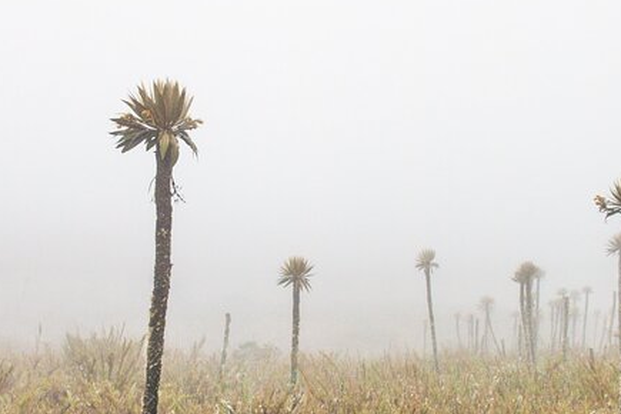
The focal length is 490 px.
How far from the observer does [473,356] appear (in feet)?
115

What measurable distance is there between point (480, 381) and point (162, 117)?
57.8ft

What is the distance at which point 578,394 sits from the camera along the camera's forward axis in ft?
51.1

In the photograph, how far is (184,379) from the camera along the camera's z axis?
21705 millimetres

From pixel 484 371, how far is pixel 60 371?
2025cm

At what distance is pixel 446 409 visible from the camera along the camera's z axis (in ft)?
42.6

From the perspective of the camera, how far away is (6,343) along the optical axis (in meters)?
43.3

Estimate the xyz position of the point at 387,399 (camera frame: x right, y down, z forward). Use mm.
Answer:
(2123, 5382, 13913)

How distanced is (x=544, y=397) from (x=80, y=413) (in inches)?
561

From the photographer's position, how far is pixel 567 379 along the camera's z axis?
19440 millimetres

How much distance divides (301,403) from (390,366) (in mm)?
10401

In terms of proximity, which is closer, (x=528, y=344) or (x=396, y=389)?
(x=396, y=389)

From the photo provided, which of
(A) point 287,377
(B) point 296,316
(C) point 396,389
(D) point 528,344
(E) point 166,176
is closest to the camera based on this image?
(E) point 166,176

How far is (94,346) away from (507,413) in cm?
1757

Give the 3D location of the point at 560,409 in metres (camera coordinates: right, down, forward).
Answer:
(5.80, 4.72, 11.81)

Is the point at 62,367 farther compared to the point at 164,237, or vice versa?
the point at 62,367

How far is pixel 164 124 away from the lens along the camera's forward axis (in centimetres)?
964

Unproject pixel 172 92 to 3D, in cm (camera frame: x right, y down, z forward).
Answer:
(-274, -225, 958)

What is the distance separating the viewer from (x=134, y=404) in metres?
15.2

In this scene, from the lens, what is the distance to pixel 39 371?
2415 cm

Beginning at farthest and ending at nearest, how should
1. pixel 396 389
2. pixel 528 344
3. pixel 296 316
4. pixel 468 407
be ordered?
pixel 528 344 → pixel 296 316 → pixel 396 389 → pixel 468 407

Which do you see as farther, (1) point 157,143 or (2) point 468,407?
(2) point 468,407

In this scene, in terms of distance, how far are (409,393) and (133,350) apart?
1202 centimetres
